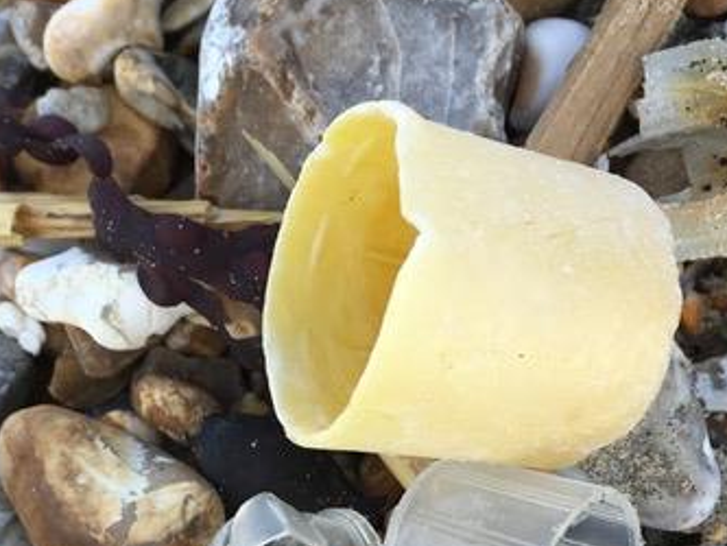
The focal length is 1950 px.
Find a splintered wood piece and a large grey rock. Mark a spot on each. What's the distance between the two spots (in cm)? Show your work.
Splintered wood piece: at (632, 25), depth ≈ 27.0 cm
Large grey rock: at (339, 62), depth ≈ 26.9 cm
Gap across the image ≈ 4.1 cm
Depth gap = 27.0 − 26.9 = 0.1 cm
Straight-line distance = √(gap across the image² + depth gap²) = √(4.1² + 0.1²) = 4.1 cm
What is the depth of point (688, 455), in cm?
25.2
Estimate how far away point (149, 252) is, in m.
0.268
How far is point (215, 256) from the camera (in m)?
0.267
